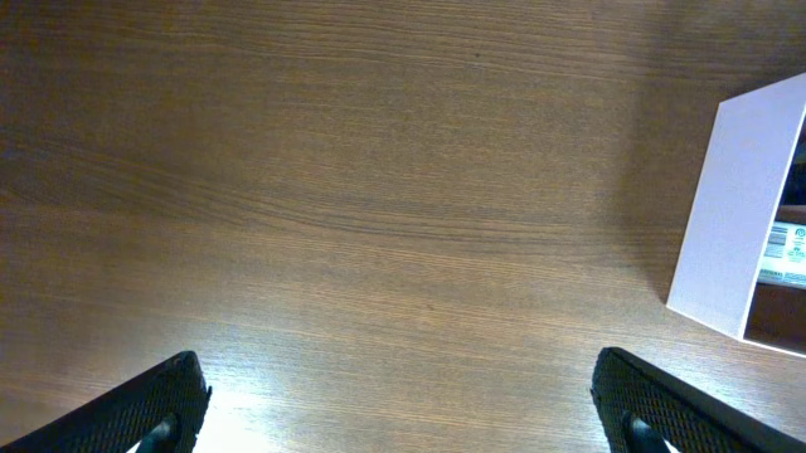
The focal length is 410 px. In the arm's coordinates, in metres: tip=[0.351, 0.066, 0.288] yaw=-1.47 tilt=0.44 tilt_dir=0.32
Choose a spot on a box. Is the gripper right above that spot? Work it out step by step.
Box: at (734, 178)
Going straight down, the gripper lands at: (435, 254)
Error right in the picture ~ 0.236 m
Error up in the picture ~ 0.071 m
Picture right, in the arm's axes = (cos(yaw), sin(yaw)) = (cos(-1.47), sin(-1.47)) = (0.101, -0.995)
Picture up, in the arm's axes = (-sin(yaw), cos(yaw)) = (0.995, 0.101)
Move = error right * picture right + error up * picture up = 0.236 * (0.101, -0.995) + 0.071 * (0.995, 0.101) = (0.094, -0.228) m
Goal = tip + move = (0.351, 0.066) + (0.094, -0.228) = (0.445, -0.162) m
Distance to move = sqrt(0.094**2 + (-0.228)**2) = 0.247 m
Lined up (within 0.02 m)? 0.247 >= 0.02, so no
